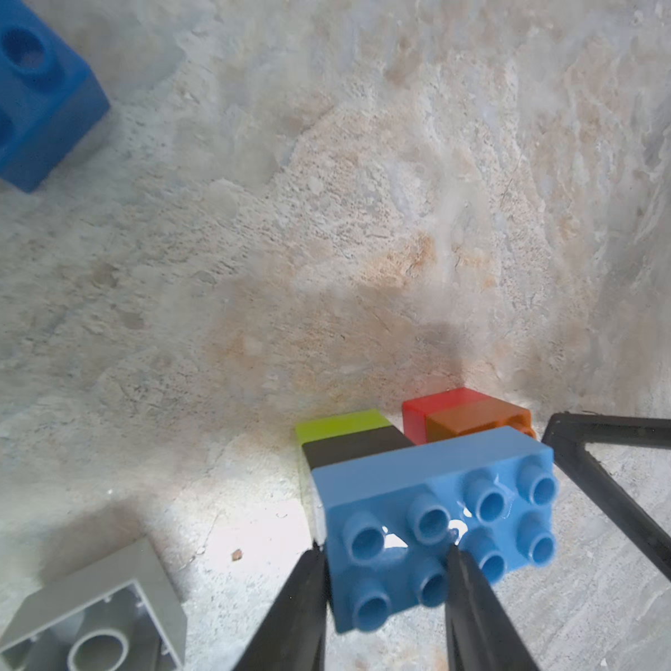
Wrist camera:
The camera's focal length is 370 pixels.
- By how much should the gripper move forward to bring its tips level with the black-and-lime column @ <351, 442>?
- 26 millimeters
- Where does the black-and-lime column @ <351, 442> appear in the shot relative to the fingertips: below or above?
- above
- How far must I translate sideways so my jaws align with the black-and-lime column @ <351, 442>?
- left: 12 millimeters
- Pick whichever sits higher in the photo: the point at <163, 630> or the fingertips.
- the fingertips
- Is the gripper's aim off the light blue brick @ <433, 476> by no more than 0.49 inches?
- no
